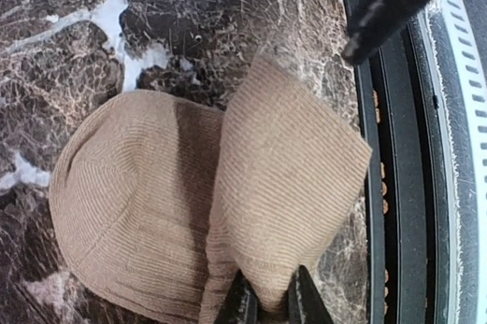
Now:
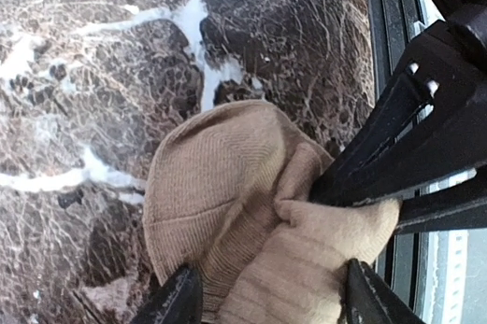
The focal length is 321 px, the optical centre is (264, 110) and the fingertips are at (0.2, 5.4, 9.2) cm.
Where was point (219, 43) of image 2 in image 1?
[140, 31]
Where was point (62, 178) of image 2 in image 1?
out of view
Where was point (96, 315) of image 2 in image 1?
[37, 308]
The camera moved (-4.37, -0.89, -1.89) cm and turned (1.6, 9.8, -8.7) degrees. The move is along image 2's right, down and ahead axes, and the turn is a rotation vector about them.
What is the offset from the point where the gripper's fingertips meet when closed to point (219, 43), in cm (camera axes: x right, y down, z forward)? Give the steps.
Match in image 1: (140, 31)
Lens distortion: significant, but it mostly cancels in the depth
Without the rotation = (140, 31) rotated by (-1.6, -9.8, 8.7) degrees = (88, 11)
Disparity in x = 88 - 219 = -131 px
Pixels from centre = 88 - 264 = -176 px
Depth = (focal length * move right - pixels from centre * move ahead) / disparity = (321 * (-4.37) - (-176) * (-1.89)) / (-131) = (-1402.77 - 332.64) / (-131) = -1735.41 / (-131) = 13.2 cm
Right of the camera = (x - centre x) * depth / focal length = (219 - 264) * 13.2 / 321 = -1.9 cm
Down from the camera = (y - centre y) * depth / focal length = (43 - 110) * 13.2 / 321 = -2.8 cm
Offset = (right, down, depth) - fingertips = (-1.9, -2.8, 13.2) - (0.2, 5.4, 9.2) = (-2.1, -8.2, 4.0) cm
If I closed now, would that point be between the fingertips? no
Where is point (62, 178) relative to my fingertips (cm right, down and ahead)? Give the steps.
Match in image 1: out of view, so can't triangulate
Depth ≈ 8.2 cm
Right of the camera ≈ -6.1 cm
Down from the camera ≈ 2.1 cm
Offset = (right, down, depth) - fingertips = (-6.1, 2.1, 8.2) - (0.2, 5.4, 9.2) = (-6.3, -3.3, -1.0) cm
If I closed now, would that point be between the fingertips? no
